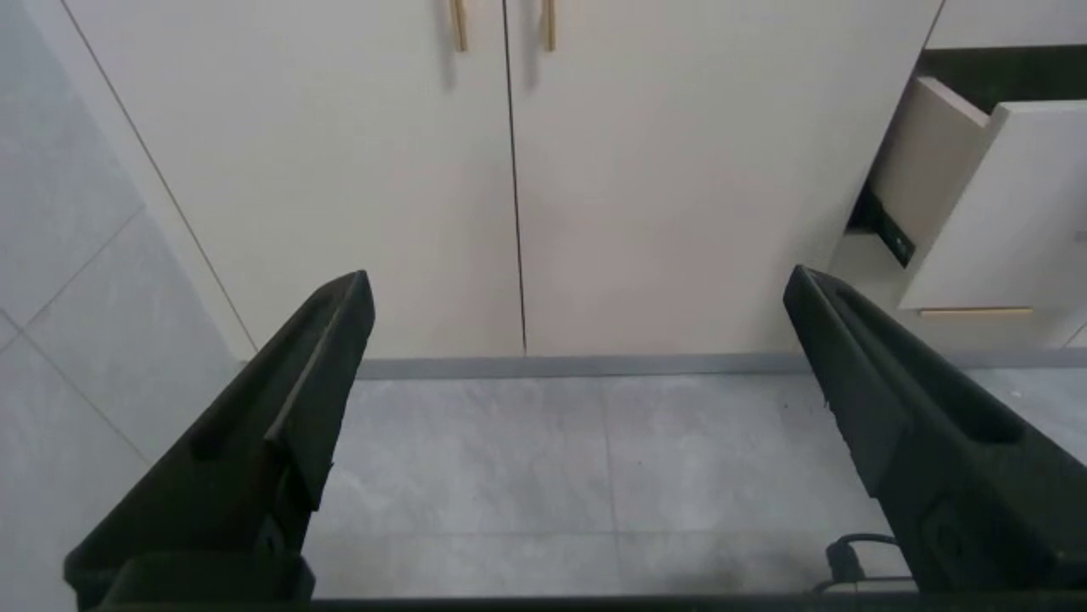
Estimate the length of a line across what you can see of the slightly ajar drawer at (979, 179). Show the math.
Physical size ≈ 28.1 cm
Opposite edges: (979, 51), (979, 306)
Apparent size = 306 - 51 = 255 px
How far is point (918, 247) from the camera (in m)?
0.608
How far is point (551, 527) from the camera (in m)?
0.808
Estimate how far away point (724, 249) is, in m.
0.738
